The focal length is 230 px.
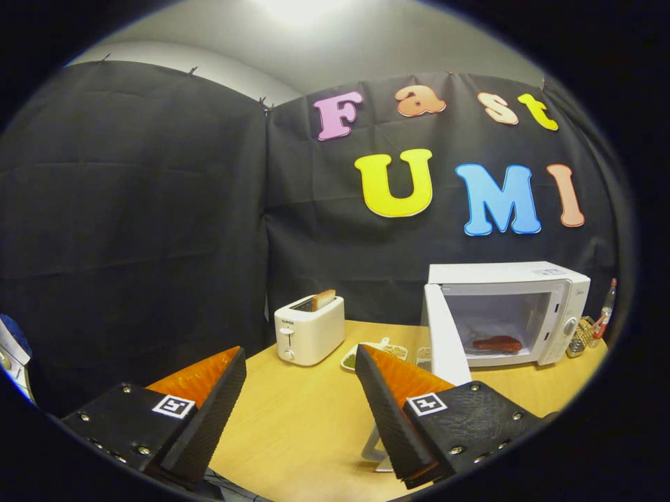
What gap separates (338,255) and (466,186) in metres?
0.606

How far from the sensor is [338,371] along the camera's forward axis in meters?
0.466

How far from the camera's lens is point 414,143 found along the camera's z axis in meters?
0.813

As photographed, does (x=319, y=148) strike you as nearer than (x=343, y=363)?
No

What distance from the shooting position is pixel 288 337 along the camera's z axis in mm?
473

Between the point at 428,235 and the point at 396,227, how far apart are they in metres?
0.125

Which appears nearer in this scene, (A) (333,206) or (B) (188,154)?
(B) (188,154)

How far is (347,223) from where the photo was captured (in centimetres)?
90.9

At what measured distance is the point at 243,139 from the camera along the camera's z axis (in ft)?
2.873

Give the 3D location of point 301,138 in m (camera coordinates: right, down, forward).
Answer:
(-0.146, -0.639, 0.992)

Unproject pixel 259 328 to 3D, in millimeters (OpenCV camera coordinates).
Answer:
(-316, 382, 895)

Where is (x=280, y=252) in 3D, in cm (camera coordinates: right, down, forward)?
(-23.8, 0.8, 97.8)

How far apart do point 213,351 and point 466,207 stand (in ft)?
3.685

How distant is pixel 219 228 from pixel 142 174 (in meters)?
0.377

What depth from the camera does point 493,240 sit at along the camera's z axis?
0.699 m

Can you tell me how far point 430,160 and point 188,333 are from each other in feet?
3.822

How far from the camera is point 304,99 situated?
99.9 centimetres

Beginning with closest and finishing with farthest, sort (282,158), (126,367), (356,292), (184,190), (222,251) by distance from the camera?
(126,367) < (184,190) < (222,251) < (356,292) < (282,158)

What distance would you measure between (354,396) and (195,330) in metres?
0.594

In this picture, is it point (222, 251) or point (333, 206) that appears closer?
point (222, 251)

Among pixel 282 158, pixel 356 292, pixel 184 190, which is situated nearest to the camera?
pixel 184 190

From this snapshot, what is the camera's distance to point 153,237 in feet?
1.790

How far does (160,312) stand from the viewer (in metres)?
0.540
